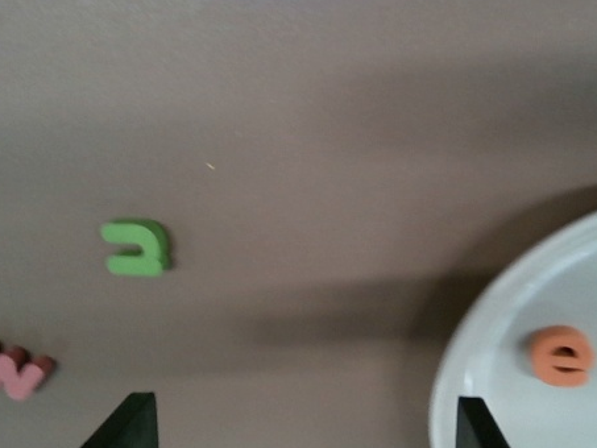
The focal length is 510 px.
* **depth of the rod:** rod not visible
